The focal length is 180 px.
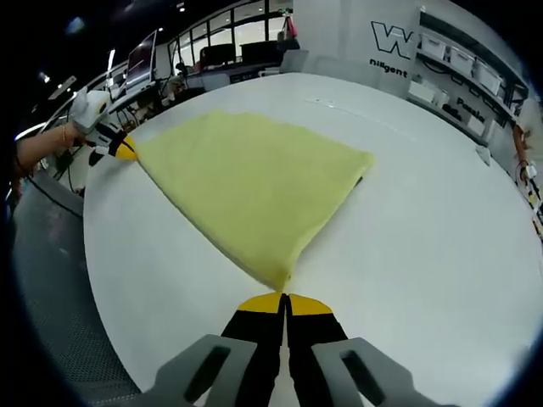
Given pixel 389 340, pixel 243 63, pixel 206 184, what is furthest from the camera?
pixel 243 63

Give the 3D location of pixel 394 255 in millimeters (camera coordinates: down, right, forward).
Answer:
(39, 101, 135)

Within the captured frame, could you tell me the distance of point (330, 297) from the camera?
0.384 feet

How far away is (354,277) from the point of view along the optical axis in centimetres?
12.6

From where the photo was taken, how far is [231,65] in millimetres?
1808

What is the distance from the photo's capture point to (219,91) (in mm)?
550

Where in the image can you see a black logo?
[392,37]

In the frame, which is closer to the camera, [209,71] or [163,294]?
[163,294]

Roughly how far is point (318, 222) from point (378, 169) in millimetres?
134

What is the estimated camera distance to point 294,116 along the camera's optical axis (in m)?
0.323

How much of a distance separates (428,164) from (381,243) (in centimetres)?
22.8

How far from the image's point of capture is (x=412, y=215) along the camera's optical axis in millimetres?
162

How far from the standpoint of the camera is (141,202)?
0.600ft

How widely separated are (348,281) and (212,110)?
0.463m

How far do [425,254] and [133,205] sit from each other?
1.142ft

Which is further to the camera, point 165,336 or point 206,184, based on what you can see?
point 206,184

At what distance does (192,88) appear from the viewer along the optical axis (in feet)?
6.164

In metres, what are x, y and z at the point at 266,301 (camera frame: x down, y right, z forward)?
(0.050, -0.008, 0.092)
